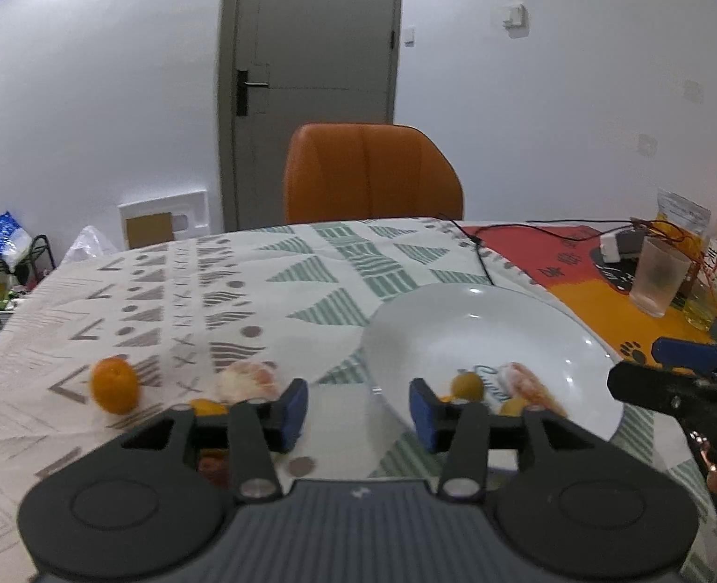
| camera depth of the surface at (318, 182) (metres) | 0.724 |
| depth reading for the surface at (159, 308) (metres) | 0.322 |
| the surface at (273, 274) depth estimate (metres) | 0.392 |
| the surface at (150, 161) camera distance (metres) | 1.335 |
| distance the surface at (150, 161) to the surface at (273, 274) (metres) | 1.416 |
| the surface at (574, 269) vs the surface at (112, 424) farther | surface at (574, 269) |
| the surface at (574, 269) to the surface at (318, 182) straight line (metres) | 0.537 |
